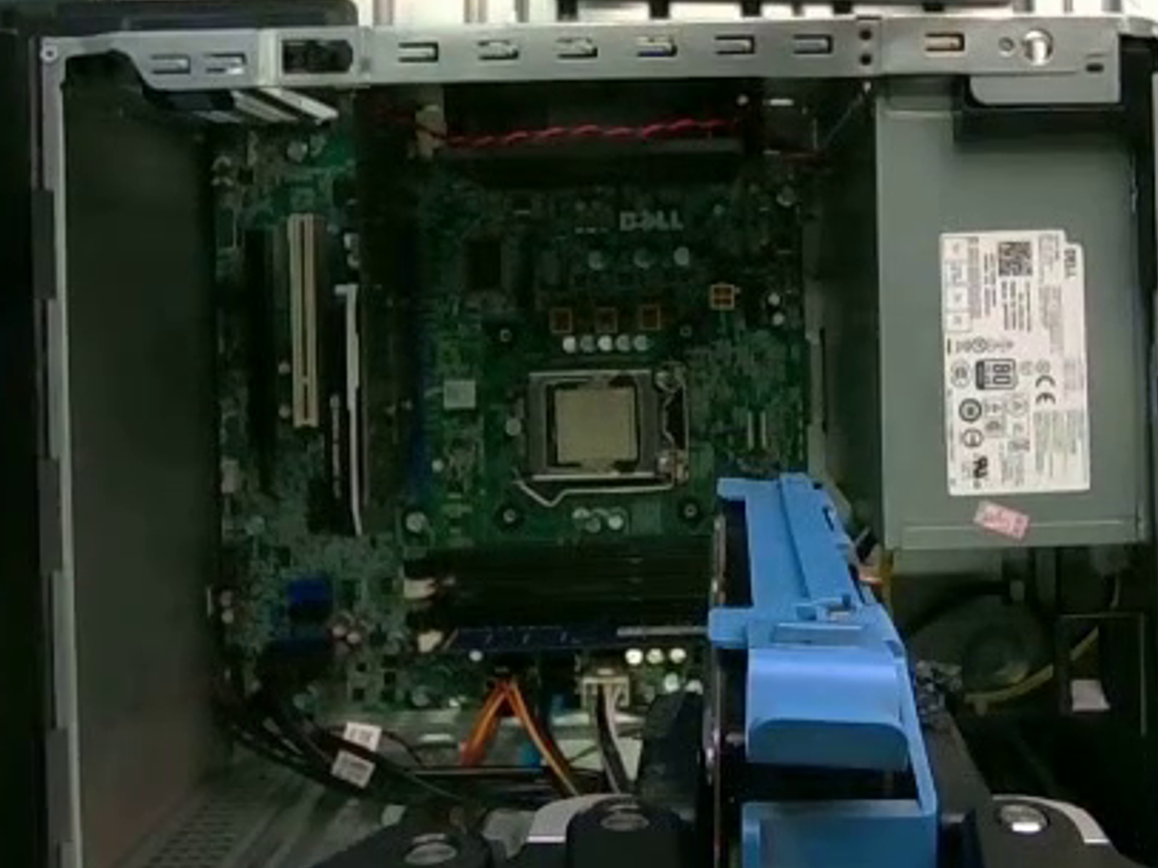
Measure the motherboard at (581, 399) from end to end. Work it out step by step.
True size ~ 24.4 cm
Edge pixels: (220, 409), (809, 394)
Size in pixels = sqrt((809 - 220)**2 + (409 - 394)**2) = 589 px
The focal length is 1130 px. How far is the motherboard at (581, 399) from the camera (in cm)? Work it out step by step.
Distance = focal length * true size / size in pixels = 1130 * 24.4 / 589 = 46.8 cm
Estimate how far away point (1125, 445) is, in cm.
33.3
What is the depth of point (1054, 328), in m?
0.33
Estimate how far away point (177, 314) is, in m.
0.42
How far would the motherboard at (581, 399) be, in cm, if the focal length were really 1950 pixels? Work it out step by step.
Distance = focal length * true size / size in pixels = 1950 * 24.4 / 589 = 80.8 cm
